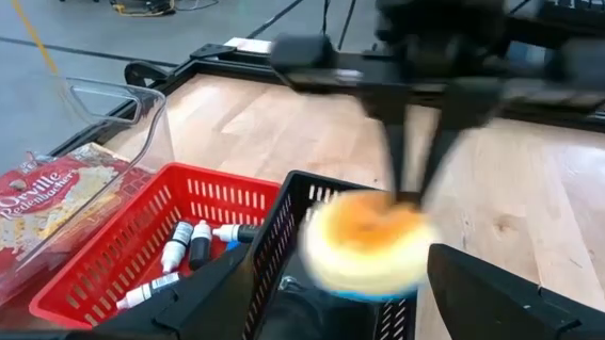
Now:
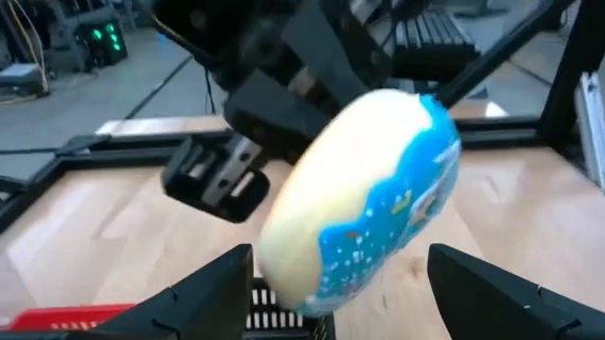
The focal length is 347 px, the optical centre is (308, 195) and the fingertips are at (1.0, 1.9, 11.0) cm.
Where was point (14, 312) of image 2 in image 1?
[163, 164]
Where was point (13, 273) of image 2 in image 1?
[167, 135]
